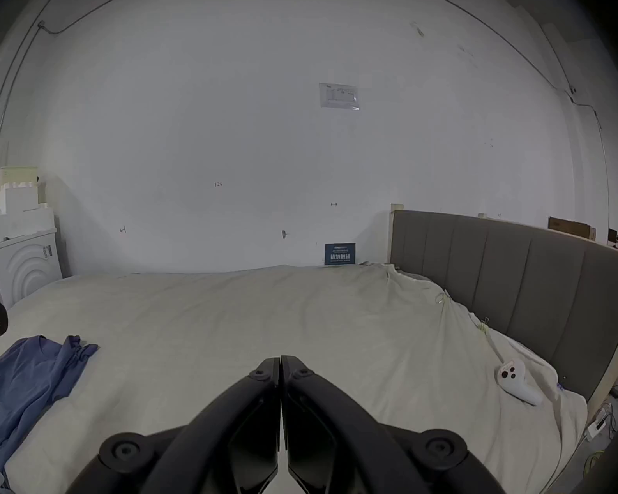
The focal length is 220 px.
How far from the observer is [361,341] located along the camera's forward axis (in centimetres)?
48.9

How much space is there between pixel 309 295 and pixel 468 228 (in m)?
0.587

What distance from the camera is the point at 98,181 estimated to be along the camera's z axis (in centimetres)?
92.0

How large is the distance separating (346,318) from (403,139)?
112.5 cm

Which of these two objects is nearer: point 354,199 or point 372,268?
point 372,268

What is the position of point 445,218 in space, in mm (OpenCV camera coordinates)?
(501, -110, 721)

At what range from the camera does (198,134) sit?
39.39 inches

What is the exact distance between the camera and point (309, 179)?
3.735 feet

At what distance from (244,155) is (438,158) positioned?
3.883 ft

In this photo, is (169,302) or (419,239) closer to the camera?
(169,302)

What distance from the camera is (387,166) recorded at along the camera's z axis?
118.5 centimetres

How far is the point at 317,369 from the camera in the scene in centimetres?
40.2

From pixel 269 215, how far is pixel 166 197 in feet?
1.917

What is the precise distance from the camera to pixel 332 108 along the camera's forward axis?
108.3cm

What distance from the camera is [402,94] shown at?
1.115m

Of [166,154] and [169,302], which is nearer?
[169,302]

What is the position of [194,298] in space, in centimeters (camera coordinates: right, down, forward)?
(-41.2, 18.3, 71.4)

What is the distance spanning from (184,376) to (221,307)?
0.325 meters

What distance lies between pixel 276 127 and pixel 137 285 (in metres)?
1.047

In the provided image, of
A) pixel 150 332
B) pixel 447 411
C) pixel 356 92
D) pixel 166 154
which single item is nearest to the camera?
pixel 447 411

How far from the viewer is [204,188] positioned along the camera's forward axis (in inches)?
41.68

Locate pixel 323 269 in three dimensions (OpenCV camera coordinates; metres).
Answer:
(0.073, 0.108, 1.095)

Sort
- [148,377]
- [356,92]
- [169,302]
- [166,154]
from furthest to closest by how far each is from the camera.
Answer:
[356,92] > [166,154] > [169,302] > [148,377]
